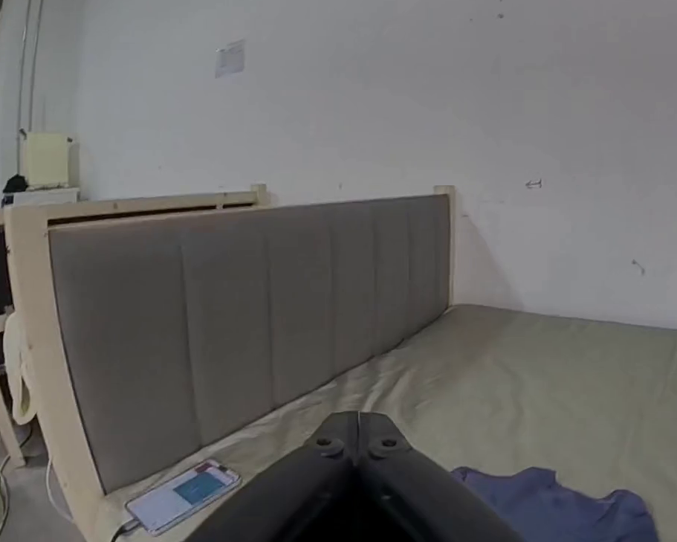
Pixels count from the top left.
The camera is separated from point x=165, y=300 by 50 cm.
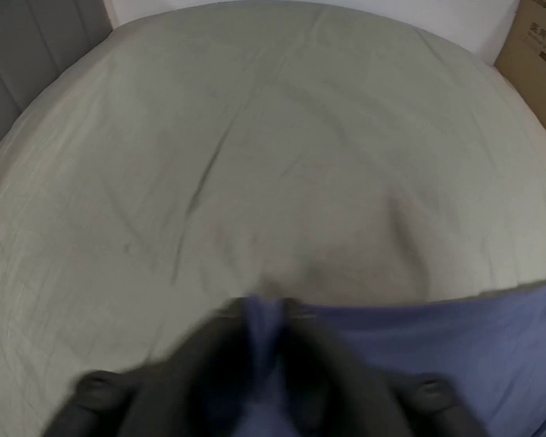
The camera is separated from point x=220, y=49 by 27 cm.
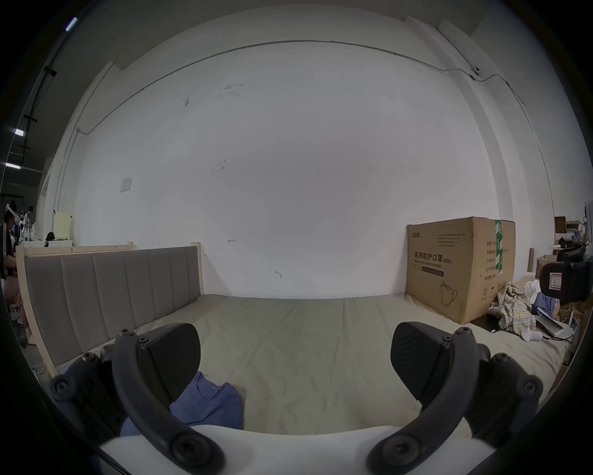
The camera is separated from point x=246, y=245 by 116 cm.
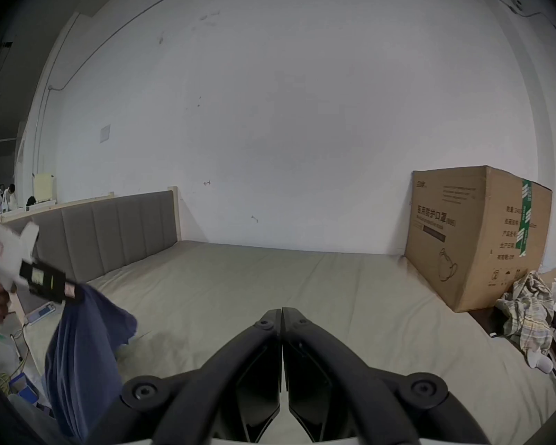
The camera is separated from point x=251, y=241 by 122 cm.
